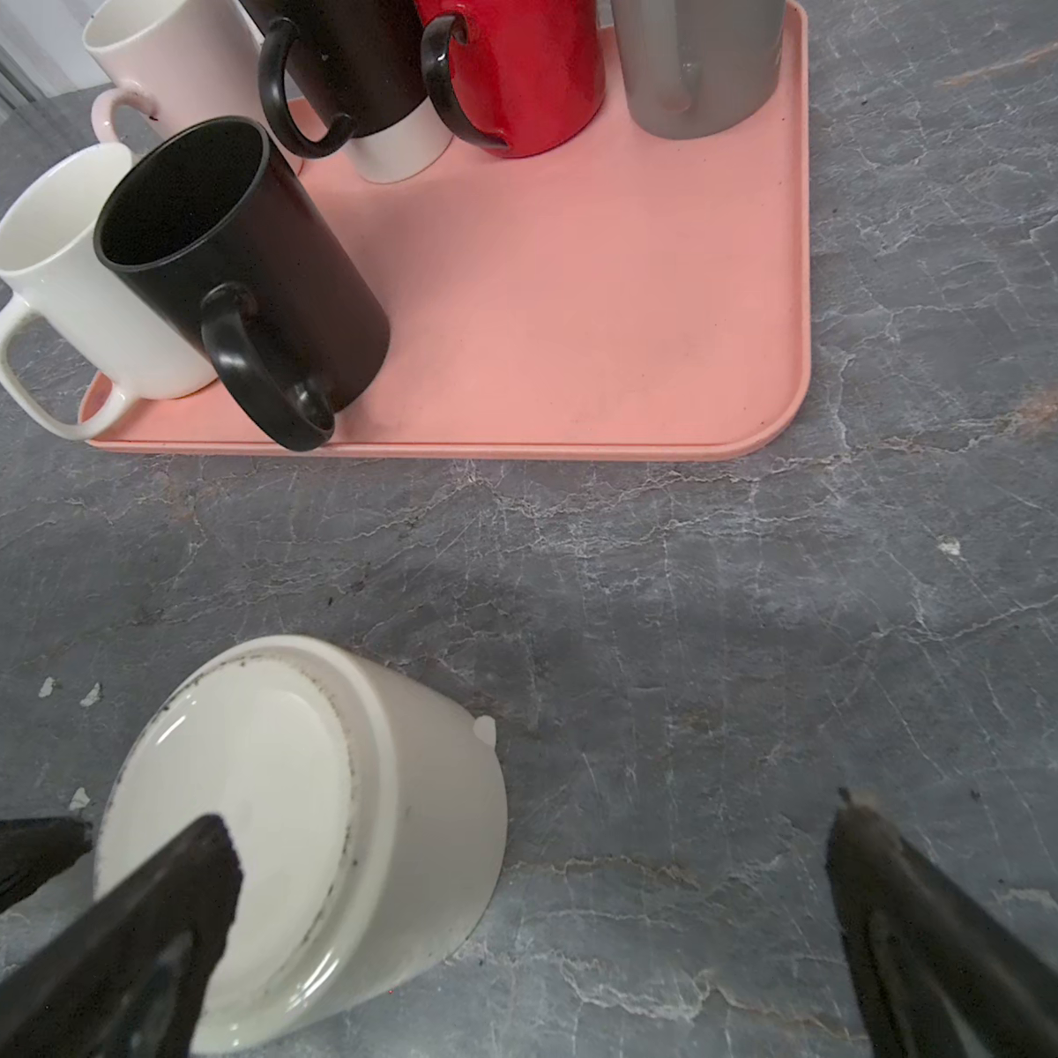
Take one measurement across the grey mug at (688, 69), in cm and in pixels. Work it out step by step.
True span ~ 7.3 cm
Endpoints: (622, 69), (778, 69)
Span in the image = 778 - 622 = 156 px
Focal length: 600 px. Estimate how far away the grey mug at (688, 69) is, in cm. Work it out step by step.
Depth = focal length * true span / span in the image = 600 * 7.3 / 156 = 28.1 cm
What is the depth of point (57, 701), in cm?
27.3
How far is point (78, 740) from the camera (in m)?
0.260
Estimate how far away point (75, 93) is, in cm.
60.4
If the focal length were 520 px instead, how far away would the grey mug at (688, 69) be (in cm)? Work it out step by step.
Depth = focal length * true span / span in the image = 520 * 7.3 / 156 = 24.3 cm
